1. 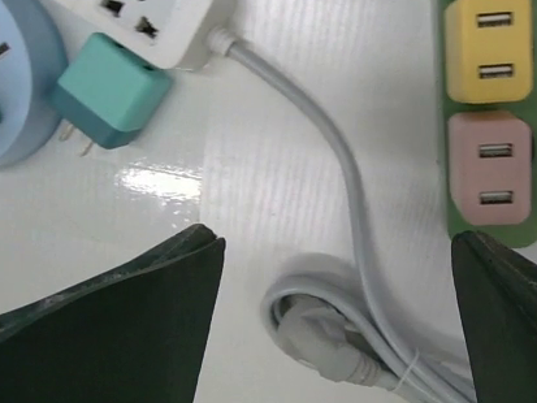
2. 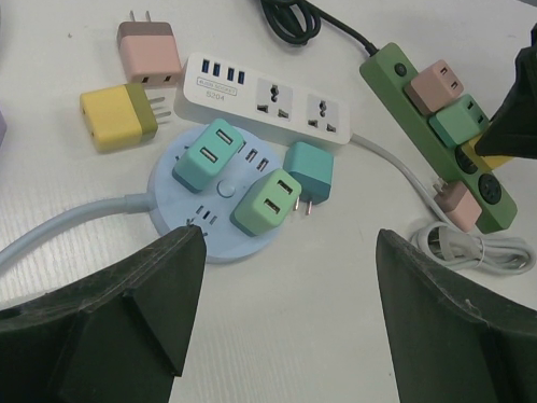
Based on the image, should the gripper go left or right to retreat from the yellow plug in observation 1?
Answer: left
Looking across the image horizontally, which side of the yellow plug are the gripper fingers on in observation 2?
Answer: right
